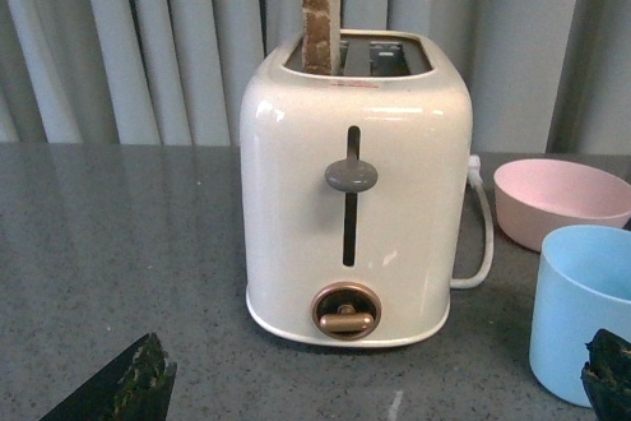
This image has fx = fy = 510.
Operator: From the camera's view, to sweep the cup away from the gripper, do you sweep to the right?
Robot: yes
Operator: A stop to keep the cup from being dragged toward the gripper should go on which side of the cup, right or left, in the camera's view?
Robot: left
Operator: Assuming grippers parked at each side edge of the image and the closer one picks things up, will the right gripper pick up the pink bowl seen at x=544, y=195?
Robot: yes
